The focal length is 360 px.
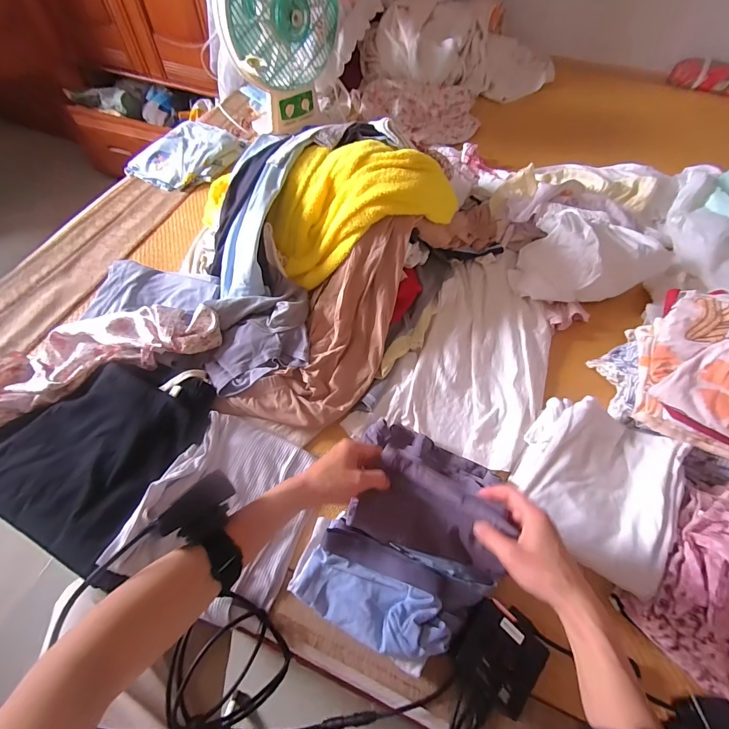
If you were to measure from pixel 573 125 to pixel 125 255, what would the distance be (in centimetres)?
129.0

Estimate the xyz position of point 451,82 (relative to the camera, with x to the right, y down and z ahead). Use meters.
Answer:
(0.240, -0.787, 1.000)

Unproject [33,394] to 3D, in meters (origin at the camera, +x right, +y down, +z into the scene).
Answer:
(-0.493, 0.043, 0.527)

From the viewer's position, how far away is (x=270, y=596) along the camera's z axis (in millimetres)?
452

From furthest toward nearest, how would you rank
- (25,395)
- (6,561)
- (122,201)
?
(6,561), (122,201), (25,395)

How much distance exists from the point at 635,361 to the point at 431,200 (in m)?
0.401

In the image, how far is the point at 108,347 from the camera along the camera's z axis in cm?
56.1

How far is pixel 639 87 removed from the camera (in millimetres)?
1143

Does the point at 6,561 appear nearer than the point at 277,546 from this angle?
No

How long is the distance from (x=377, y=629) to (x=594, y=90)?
1538 millimetres

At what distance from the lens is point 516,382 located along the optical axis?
0.613 m

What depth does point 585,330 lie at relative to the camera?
27.65 inches

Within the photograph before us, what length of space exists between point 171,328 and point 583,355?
2.306 ft

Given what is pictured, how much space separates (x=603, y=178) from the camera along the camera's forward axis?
835 mm

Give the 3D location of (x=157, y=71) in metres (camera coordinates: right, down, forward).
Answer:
(-0.751, -1.060, 1.260)

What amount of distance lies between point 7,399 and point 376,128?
2.440 ft

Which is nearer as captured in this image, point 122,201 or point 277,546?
point 277,546

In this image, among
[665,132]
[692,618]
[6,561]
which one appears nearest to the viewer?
[692,618]

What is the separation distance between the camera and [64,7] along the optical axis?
1.236m

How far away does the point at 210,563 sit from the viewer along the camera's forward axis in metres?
0.314

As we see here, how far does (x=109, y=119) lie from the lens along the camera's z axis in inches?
50.89

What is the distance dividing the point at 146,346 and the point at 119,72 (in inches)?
58.50
